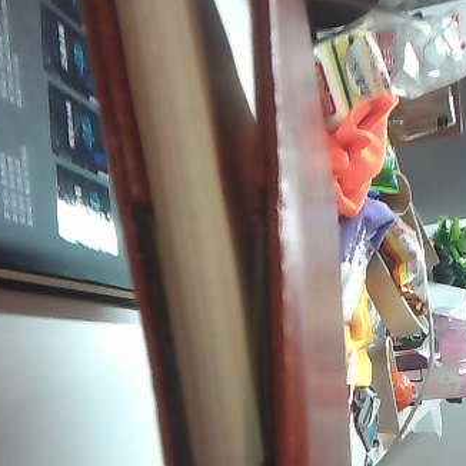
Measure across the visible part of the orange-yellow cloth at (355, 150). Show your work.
Actual size: about 16.3 cm
Opposite edges: (342, 215), (367, 99)
Size in the image = sqrt((367 - 342)^2 + (215 - 99)^2) = 119 px
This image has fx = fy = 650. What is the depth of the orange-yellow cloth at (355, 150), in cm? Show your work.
Distance = focal length * actual size / size in the image = 650 * 16.3 / 119 = 89.0 cm
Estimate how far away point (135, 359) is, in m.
0.360
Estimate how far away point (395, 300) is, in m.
1.012
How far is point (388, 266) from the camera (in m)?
1.035
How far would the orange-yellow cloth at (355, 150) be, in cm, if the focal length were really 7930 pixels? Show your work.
Distance = focal length * actual size / size in the image = 7930 * 16.3 / 119 = 1086.2 cm
